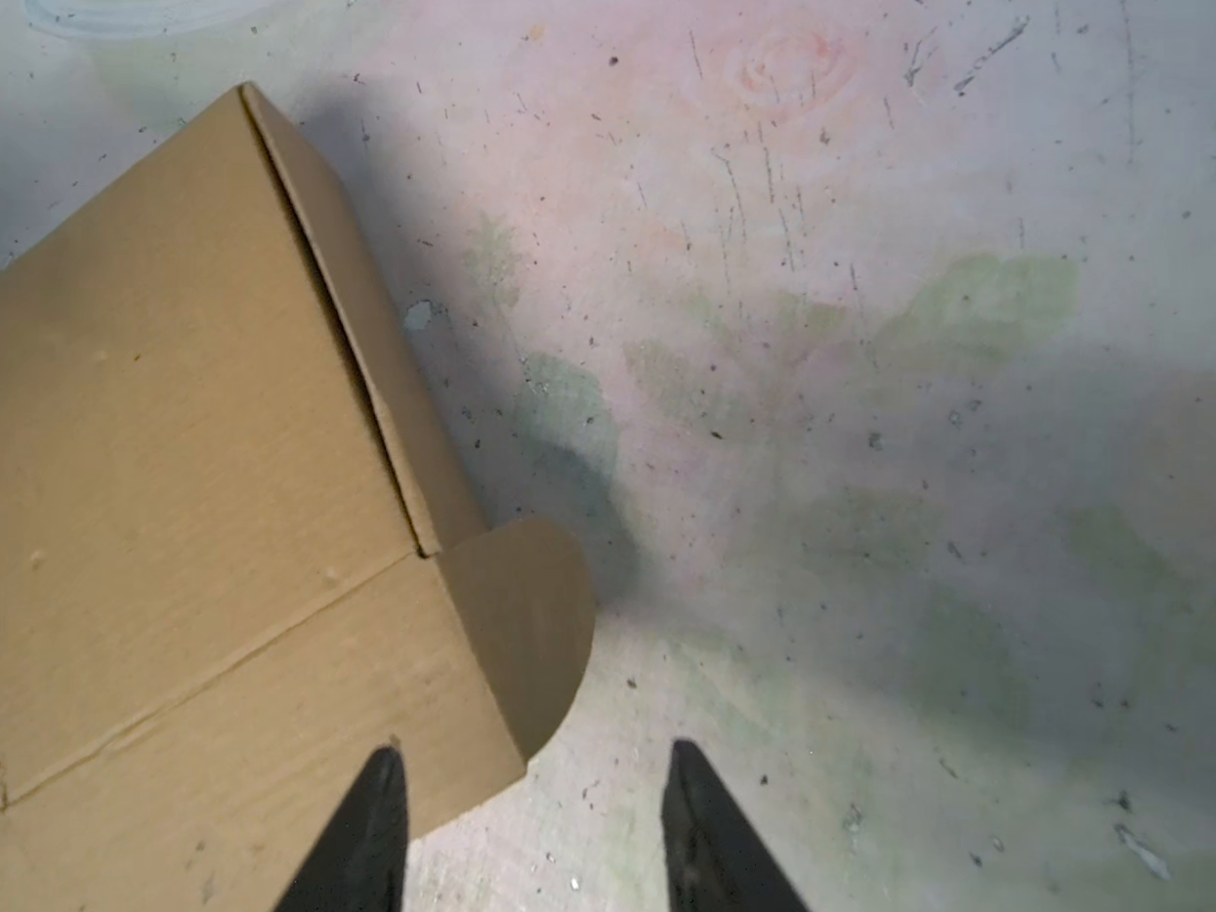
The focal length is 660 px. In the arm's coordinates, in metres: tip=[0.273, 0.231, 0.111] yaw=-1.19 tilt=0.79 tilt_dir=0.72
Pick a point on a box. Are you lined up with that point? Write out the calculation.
Box: pixel (230, 591)
Where the gripper would land if lowered straight down: (629, 687)
Gap right in the image: about -0.090 m
Gap up in the image: about 0.024 m
Image right, in the arm's axes = (cos(yaw), sin(yaw)) = (cos(-1.19), sin(-1.19)) = (0.372, -0.928)
Image up, in the arm's axes = (-sin(yaw), cos(yaw)) = (0.928, 0.372)
Move = gap right * image right + gap up * image up = -0.090 * (0.372, -0.928) + 0.024 * (0.928, 0.372) = (-0.011, 0.092) m
Goal = tip + move = (0.273, 0.231) + (-0.011, 0.092) = (0.262, 0.323) m
Distance to move = sqrt((-0.011)^2 + 0.092^2) = 0.093 m
Lined up (within 0.02 m)? 0.093 >= 0.02, so no
